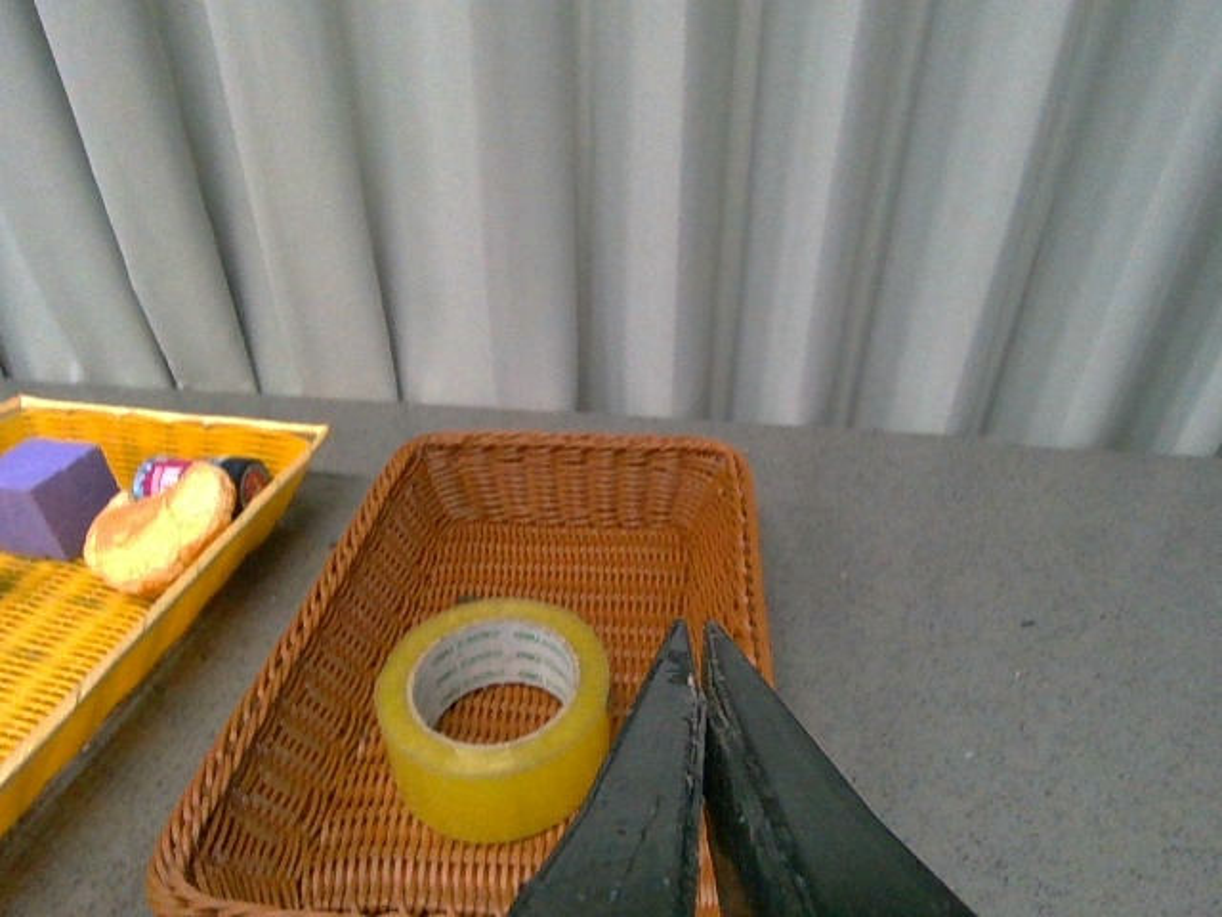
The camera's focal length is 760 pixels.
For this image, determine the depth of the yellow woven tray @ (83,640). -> 45.8 cm
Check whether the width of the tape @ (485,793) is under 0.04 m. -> no
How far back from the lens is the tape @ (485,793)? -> 32.1 cm
